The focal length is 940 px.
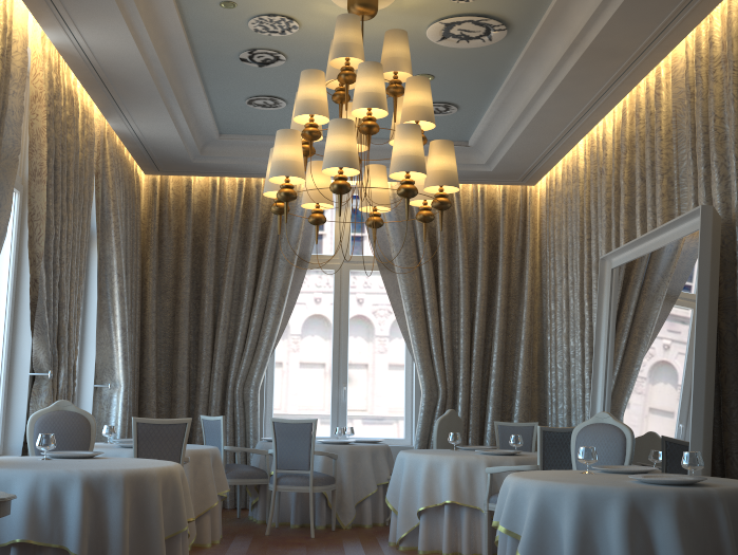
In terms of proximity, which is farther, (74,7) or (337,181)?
(74,7)

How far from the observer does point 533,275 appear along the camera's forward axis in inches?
465

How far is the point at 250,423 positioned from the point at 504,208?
4.14 meters

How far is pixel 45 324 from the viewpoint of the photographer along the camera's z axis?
769 cm

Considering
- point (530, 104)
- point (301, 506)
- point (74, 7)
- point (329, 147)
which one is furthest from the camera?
point (301, 506)

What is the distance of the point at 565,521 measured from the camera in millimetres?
5187

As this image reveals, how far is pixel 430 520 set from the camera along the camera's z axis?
816 centimetres

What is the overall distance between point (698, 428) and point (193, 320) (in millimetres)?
7008

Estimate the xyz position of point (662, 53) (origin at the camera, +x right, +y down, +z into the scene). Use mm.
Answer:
(2341, -1789, 7513)

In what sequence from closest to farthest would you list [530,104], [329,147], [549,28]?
[329,147], [549,28], [530,104]

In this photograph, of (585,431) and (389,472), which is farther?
(389,472)

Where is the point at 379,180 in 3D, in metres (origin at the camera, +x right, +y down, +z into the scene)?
(0.08, -0.77, 7.37)

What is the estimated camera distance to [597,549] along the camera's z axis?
5.11 metres

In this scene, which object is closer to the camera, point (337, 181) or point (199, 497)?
point (337, 181)

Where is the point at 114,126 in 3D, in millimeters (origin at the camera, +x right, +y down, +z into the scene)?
(-2656, -1576, 9651)

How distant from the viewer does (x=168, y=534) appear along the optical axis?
577 cm

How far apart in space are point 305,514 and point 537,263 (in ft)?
14.7

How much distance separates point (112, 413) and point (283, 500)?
213 cm

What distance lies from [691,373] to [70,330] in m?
5.12

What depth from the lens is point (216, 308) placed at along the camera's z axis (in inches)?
461

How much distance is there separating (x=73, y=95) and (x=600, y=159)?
17.2ft

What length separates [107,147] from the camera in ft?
32.3

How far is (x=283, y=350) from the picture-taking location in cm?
1835
